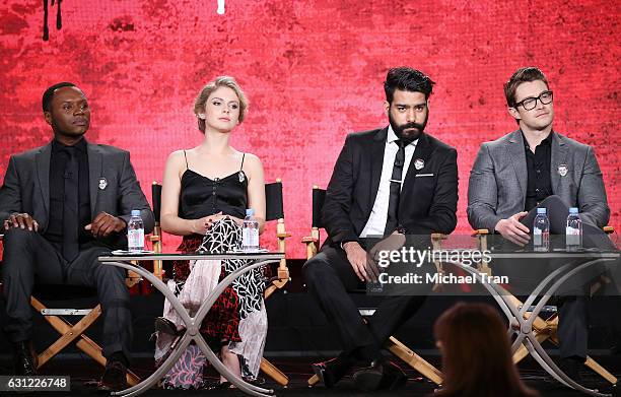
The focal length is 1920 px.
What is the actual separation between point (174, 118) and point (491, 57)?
6.69 feet

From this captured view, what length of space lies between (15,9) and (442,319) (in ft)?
28.4

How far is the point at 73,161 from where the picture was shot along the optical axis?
9.85 metres

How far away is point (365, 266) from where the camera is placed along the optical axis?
8.90m

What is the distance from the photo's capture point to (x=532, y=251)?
8102 mm

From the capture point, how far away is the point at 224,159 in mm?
9992

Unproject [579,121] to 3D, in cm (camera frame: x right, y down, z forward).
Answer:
(167, -48, 1189)

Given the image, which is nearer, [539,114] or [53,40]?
[539,114]

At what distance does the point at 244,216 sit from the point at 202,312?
1653 millimetres

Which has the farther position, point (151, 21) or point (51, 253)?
point (151, 21)

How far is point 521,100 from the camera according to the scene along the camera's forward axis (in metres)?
9.80

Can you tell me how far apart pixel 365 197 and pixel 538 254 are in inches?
67.3

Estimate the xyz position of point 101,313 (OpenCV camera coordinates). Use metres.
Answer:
(-0.95, 0.52, 8.77)

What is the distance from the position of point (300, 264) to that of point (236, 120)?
220 centimetres

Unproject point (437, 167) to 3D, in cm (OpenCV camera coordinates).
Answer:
(63, -16, 952)

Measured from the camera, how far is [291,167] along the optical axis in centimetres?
1220

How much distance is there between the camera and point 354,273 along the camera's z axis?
916 cm

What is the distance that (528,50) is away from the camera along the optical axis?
11.9m

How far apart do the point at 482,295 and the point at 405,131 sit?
2001 millimetres

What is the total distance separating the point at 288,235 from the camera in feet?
31.0

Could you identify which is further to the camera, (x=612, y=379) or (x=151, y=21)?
(x=151, y=21)
